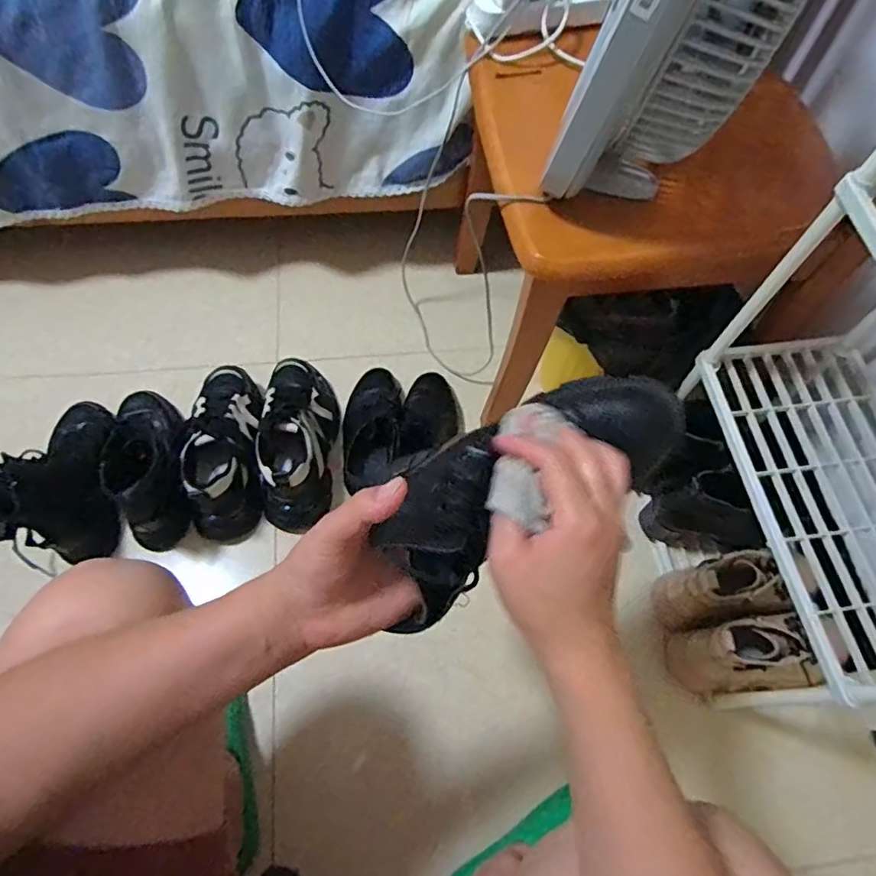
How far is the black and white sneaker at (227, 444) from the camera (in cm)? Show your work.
Edge pixels: (223, 366), (221, 544)
True span across the view ~ 26.5 cm
Apparent span = sqrt((223 - 221)**2 + (544 - 366)**2) = 178 px
Focal length ~ 560 px
Distance = focal length * true span / apparent span = 560 * 26.5 / 178 = 83.4 cm
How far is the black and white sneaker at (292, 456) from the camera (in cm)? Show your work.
Edge pixels: (304, 360), (286, 532)
True span across the view ~ 26.2 cm
Apparent span = sqrt((304 - 286)**2 + (532 - 360)**2) = 173 px
Distance = focal length * true span / apparent span = 560 * 26.2 / 173 = 84.8 cm
